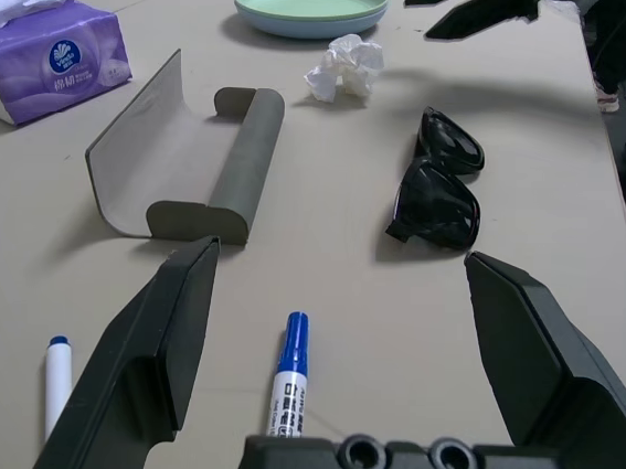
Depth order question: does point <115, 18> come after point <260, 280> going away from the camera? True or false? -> true
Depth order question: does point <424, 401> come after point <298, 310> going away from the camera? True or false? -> false
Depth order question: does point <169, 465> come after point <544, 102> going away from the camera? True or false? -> false
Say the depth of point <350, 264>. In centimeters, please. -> 24.9
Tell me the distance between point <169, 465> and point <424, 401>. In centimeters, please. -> 10.9
